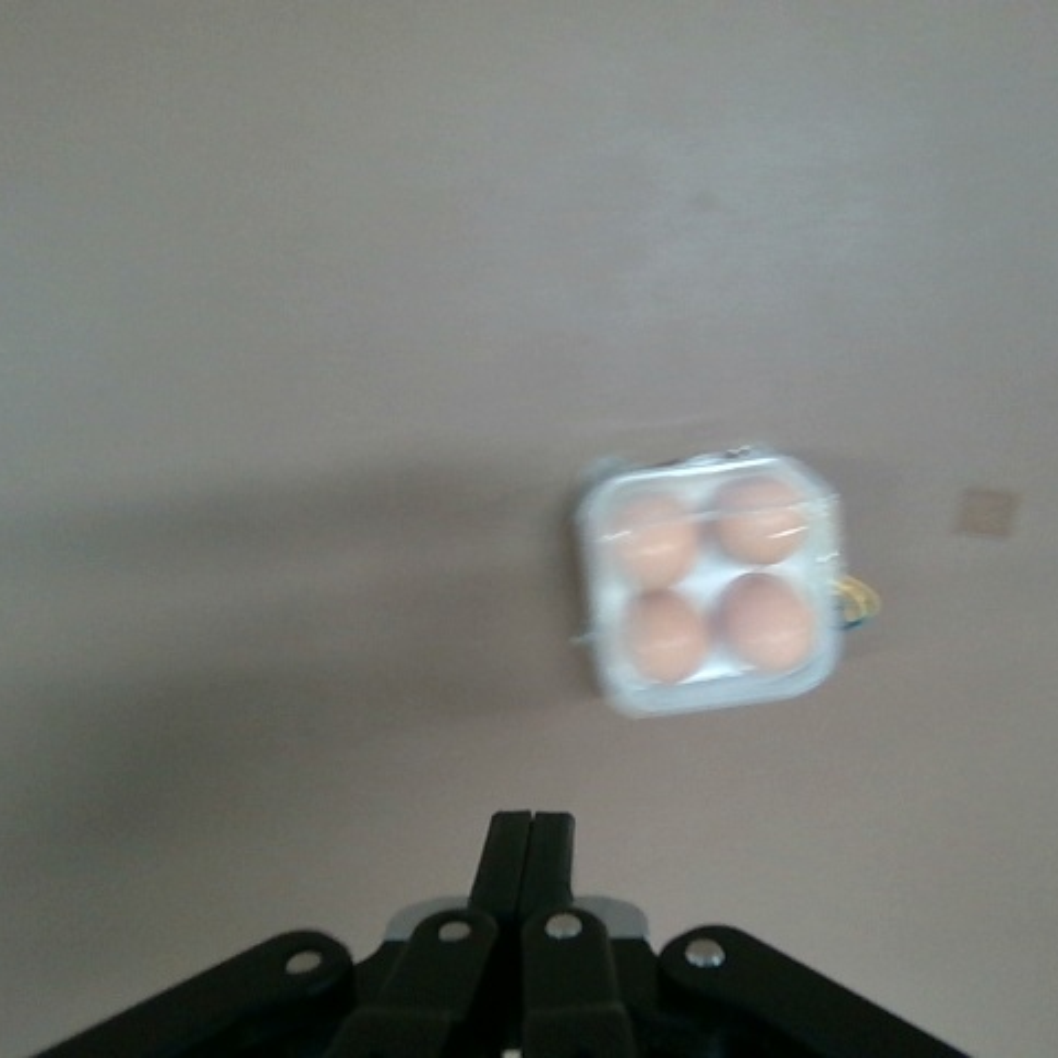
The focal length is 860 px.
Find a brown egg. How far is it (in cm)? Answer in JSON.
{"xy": [768, 622], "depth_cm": 36.2}
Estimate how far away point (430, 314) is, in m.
0.368
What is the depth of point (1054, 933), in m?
0.472
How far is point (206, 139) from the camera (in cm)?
34.5
